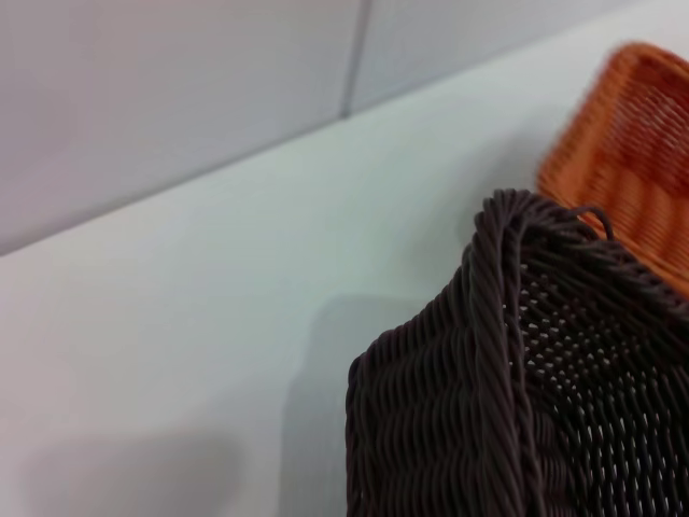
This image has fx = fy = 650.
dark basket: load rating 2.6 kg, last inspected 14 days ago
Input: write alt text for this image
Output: Two woven baskets sit on a white surface next to a pale panelled wall.
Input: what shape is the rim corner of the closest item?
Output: It's a rounded corner with a thick, rope-like twisted edge.
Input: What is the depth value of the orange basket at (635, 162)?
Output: roughly 52.5 centimeters
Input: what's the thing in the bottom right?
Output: It's a dark brown or black woven basket.
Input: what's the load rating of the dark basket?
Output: The dark basket is rated for 2.6 kg.
